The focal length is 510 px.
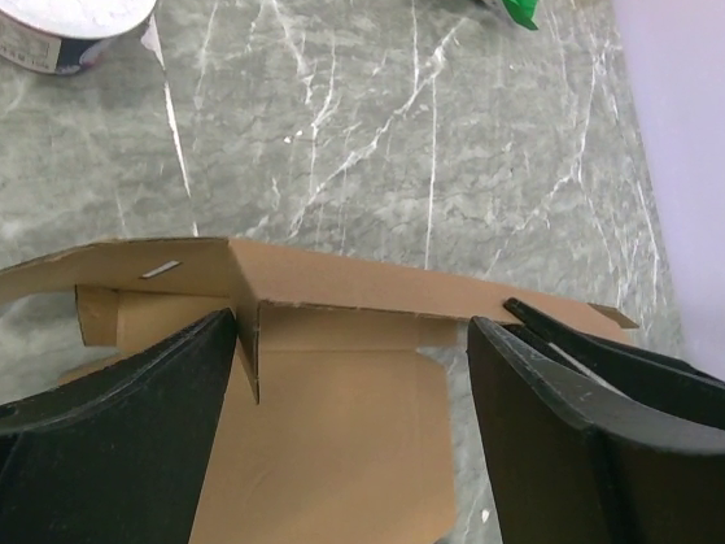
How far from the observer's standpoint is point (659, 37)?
0.634 m

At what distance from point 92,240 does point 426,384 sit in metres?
0.230

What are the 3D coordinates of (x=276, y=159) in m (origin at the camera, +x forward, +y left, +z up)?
(0.309, 0.052, 0.069)

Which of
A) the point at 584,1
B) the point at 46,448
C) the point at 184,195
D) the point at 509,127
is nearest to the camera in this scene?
the point at 46,448

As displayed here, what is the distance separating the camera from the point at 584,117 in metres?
0.551

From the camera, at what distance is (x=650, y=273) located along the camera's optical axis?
604 millimetres

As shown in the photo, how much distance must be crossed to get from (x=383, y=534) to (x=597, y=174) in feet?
1.426

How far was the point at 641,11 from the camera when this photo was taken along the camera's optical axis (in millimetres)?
646

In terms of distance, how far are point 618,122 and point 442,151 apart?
12.91 inches

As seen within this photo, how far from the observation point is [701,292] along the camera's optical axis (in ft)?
2.113

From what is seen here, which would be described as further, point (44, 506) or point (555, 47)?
point (555, 47)

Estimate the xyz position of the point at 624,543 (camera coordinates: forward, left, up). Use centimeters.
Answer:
(6.3, -3.3, -3.4)

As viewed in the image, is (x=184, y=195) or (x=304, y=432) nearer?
(x=184, y=195)

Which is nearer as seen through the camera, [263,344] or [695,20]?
[263,344]

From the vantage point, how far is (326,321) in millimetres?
314

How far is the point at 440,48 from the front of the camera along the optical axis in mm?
416

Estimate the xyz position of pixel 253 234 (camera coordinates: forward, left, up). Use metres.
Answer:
(0.294, 0.063, 0.022)

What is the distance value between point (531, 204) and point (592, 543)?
42.8 cm

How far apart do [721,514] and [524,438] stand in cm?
4.9

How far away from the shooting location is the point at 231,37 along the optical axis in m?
0.300

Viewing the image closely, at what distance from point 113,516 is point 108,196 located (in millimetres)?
201

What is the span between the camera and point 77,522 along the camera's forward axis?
0.073 m

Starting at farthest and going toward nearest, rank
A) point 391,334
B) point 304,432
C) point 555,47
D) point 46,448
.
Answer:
1. point 555,47
2. point 391,334
3. point 304,432
4. point 46,448
